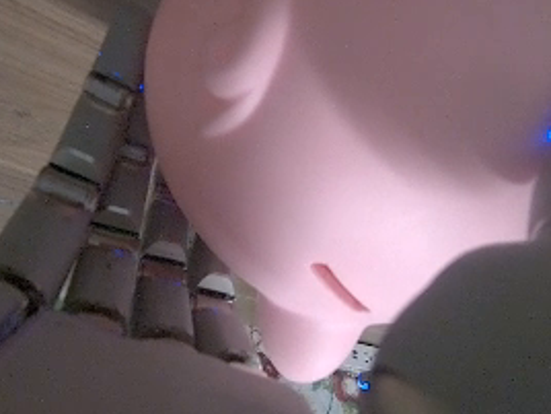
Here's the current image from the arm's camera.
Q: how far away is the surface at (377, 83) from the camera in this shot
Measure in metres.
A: Maybe 0.088 metres.
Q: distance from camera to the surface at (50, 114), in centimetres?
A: Somewhere near 25.7 centimetres.
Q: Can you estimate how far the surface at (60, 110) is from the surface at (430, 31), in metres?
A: Roughly 0.224 metres in a straight line.
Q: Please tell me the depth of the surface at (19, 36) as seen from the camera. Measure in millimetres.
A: 204 millimetres, roughly.
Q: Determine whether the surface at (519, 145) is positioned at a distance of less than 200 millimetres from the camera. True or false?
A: true
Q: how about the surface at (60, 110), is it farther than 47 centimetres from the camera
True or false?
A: false
